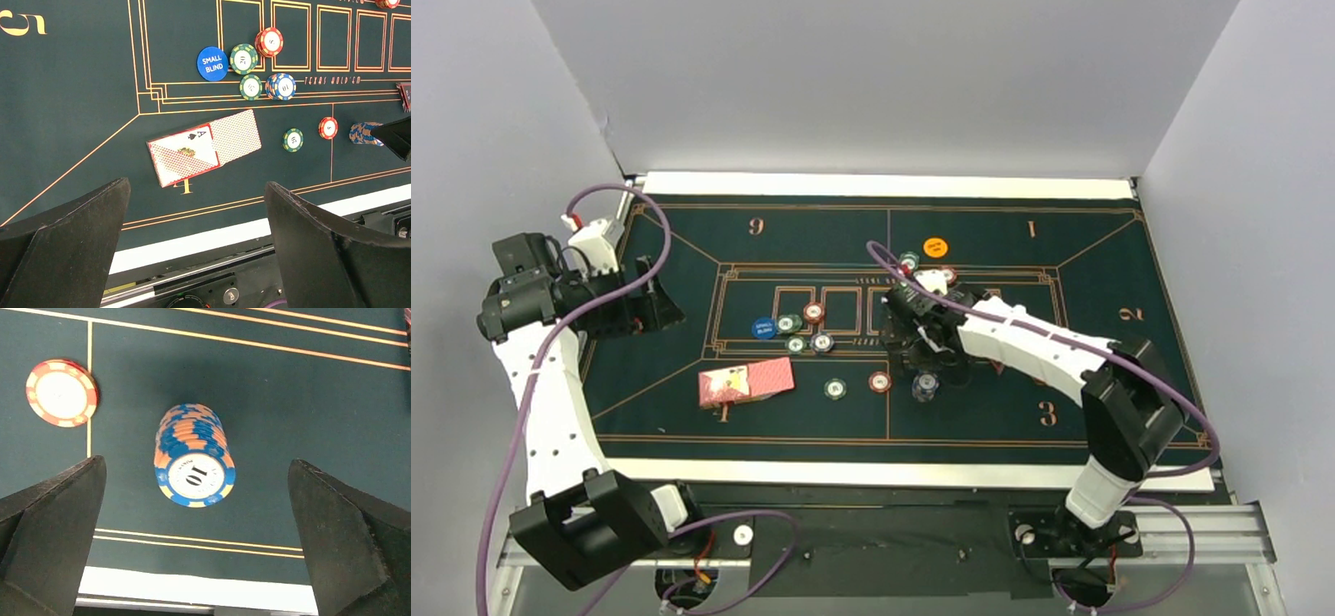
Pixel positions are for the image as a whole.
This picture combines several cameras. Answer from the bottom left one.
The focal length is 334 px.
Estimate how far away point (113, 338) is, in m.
0.18
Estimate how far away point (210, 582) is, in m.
0.27
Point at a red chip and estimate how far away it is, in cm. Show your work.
Pixel: (62, 393)
Edge pixels: (29, 376), (96, 409)
Size in pixels = sqrt((96 - 29)**2 + (409 - 376)**2) = 75 px
Real size ~ 4.1 cm
Depth = focal length * real size / size in pixels = 334 * 4.1 / 75 = 18.3 cm
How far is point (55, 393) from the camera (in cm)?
19.0
